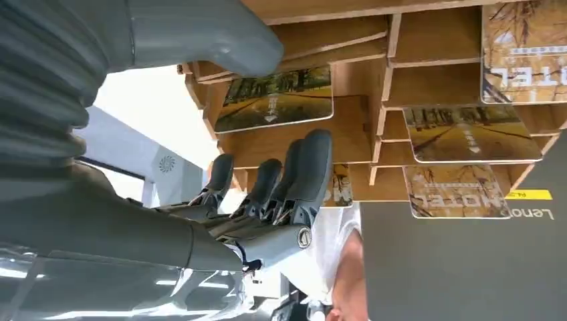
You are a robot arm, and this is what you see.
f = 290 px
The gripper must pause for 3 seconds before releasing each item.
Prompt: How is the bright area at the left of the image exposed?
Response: It is overexposed

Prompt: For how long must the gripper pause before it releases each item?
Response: 3 seconds

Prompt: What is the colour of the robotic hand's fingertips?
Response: Dark grey

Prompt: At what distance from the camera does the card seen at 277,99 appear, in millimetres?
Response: 140 millimeters

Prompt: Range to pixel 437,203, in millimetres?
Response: 173 millimeters

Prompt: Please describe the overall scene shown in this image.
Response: A dark robotic hand with several fingers extends from the left side towards a wooden unit divided into compartments. Several flat, rectangular items with printed pictures of a path among trees rest in or against the compartments. A person's arm is partly visible near the bottom, and a dark grey surface with partly visible lettering lies to the right.

